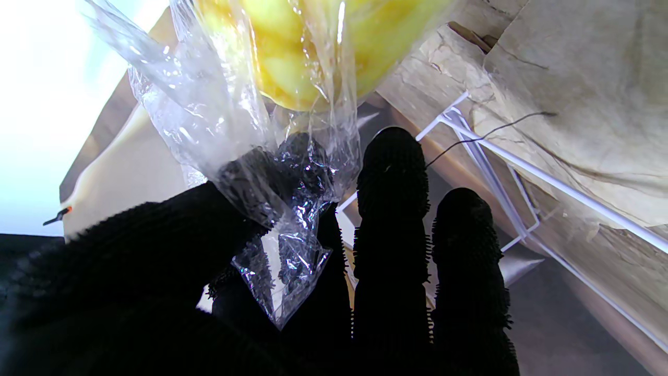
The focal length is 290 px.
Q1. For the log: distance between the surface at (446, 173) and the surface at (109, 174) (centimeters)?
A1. 104.8 cm

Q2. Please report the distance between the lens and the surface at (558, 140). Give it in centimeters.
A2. 15.5 cm

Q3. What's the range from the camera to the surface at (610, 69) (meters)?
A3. 0.108 m

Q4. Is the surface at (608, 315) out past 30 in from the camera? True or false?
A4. False

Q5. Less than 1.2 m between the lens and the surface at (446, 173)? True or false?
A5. True

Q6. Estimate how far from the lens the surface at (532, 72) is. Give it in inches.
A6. 5.5 in

